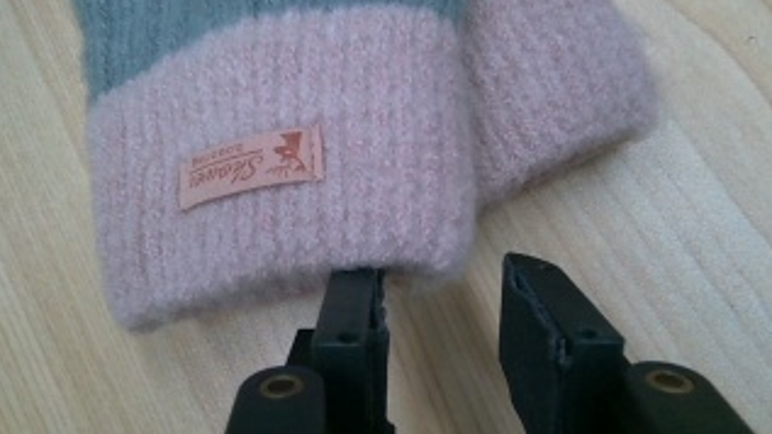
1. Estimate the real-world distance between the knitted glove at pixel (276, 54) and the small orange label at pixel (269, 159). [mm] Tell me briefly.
Around 24 millimeters, point to point.
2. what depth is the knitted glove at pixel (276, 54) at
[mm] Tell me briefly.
Estimated at 112 millimeters.
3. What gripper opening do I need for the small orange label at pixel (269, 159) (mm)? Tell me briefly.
11 millimeters, roughly.
